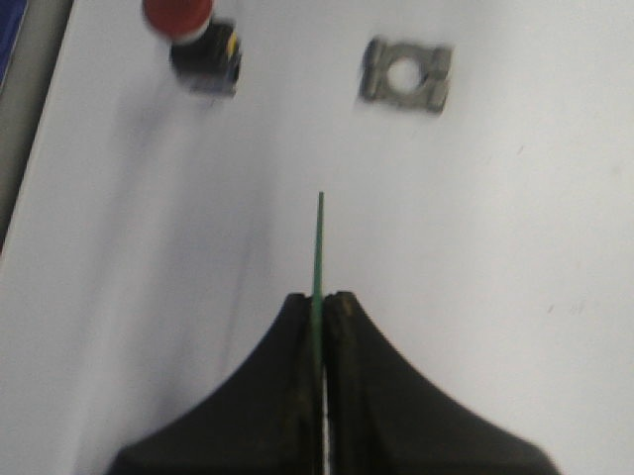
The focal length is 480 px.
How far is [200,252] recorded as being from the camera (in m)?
0.309

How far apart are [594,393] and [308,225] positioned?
7.37 inches

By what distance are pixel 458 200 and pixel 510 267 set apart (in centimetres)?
5.0

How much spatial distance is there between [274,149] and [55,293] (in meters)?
0.167

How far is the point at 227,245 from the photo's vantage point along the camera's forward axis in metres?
0.309

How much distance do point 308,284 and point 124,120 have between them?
0.169 meters

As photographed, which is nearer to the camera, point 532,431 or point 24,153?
point 532,431

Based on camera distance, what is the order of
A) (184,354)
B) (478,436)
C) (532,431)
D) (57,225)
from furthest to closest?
1. (57,225)
2. (184,354)
3. (532,431)
4. (478,436)

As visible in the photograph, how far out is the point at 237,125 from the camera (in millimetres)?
324

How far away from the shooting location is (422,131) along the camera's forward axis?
310 mm

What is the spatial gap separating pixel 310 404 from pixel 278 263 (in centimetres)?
22.3

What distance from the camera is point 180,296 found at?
305mm

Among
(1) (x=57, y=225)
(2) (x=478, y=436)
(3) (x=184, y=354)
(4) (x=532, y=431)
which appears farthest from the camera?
(1) (x=57, y=225)

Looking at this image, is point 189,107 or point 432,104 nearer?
point 432,104

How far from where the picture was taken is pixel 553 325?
28.0cm

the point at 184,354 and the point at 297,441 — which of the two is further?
the point at 184,354

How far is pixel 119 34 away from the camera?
1.137 feet

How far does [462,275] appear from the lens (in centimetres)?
29.0

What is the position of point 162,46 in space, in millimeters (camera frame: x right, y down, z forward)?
(-108, -118, 341)

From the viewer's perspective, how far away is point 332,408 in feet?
0.294

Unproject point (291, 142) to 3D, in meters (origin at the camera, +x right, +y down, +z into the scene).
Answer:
(-0.017, -0.048, 0.318)

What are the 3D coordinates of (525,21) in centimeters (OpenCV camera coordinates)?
(13.5, -12.6, 31.7)

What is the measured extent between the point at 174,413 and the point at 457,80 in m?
0.270
